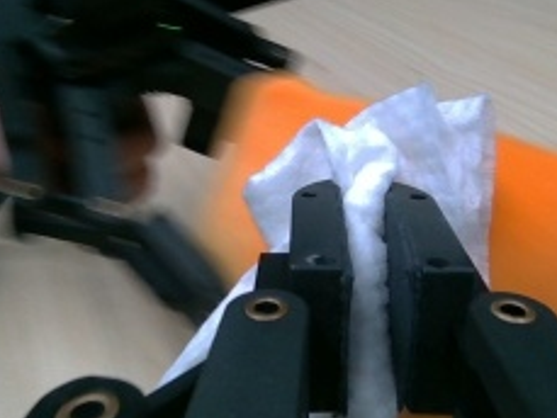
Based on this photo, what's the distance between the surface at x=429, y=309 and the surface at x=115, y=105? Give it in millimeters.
148 millimetres
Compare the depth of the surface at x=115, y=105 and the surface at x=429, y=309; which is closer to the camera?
the surface at x=429, y=309
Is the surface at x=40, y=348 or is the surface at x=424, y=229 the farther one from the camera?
the surface at x=40, y=348
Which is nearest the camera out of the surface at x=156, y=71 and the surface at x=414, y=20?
the surface at x=156, y=71
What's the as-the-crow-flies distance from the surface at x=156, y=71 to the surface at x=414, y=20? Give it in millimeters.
384 millimetres
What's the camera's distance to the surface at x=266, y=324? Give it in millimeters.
65 millimetres
